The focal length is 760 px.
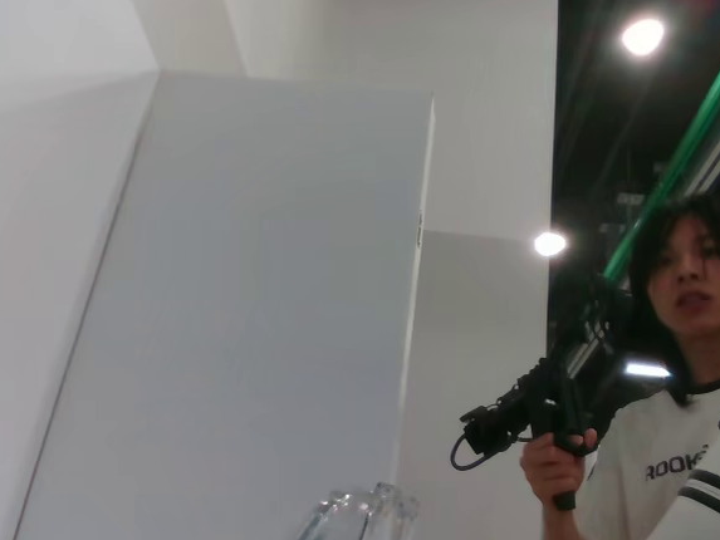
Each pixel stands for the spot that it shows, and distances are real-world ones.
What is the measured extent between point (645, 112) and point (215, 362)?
3.854 m

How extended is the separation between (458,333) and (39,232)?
52.05 inches

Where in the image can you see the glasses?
(347, 531)

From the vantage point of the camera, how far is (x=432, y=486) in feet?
5.787

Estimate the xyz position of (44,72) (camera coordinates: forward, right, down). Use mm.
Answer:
(792, -320, -201)

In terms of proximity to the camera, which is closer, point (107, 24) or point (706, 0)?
point (107, 24)

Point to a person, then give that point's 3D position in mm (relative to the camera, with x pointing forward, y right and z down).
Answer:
[677,394], at (1128, 467, 184)

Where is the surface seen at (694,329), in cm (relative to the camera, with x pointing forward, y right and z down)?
(110.5, 48.1, 8.6)

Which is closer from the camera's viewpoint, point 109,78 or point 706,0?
point 109,78

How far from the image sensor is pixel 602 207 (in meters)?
5.009

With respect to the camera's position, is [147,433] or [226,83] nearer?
[147,433]

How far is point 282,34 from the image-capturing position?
2.008 m

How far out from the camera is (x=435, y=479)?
1772mm

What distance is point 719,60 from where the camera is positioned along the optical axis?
373.6cm

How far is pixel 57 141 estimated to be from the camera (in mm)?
827

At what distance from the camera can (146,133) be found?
1038 mm

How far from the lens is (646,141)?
4377mm

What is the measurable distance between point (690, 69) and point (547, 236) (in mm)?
2271

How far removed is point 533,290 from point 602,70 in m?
2.460
